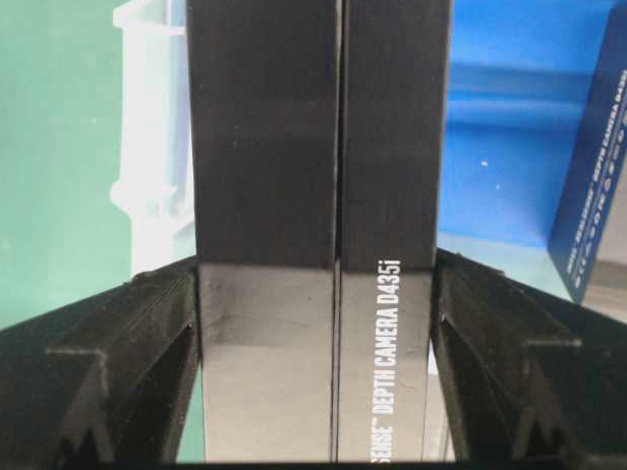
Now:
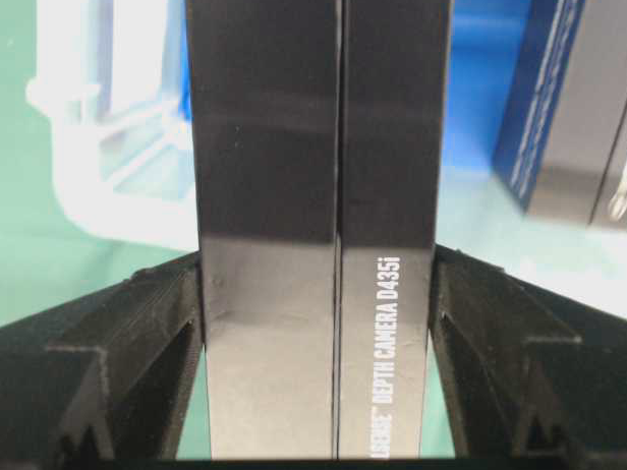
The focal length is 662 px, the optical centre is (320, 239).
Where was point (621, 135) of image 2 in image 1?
out of view
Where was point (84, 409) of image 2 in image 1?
on the gripper
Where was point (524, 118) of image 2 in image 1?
[580, 210]
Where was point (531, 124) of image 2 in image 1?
[587, 219]
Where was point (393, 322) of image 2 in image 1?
moved
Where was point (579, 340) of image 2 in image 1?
on the gripper
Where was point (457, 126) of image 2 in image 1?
[513, 208]
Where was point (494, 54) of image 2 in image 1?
[551, 141]
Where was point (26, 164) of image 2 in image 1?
[102, 230]
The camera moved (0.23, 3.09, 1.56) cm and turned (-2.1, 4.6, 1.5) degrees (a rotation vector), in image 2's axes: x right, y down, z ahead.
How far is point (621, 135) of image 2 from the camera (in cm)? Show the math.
Same point in image 1: out of view, so can't triangulate
Depth ≈ 30.0 cm
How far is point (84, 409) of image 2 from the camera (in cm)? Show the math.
Same point in image 1: it moves with the camera, so can't triangulate
Depth ≈ 8.9 cm
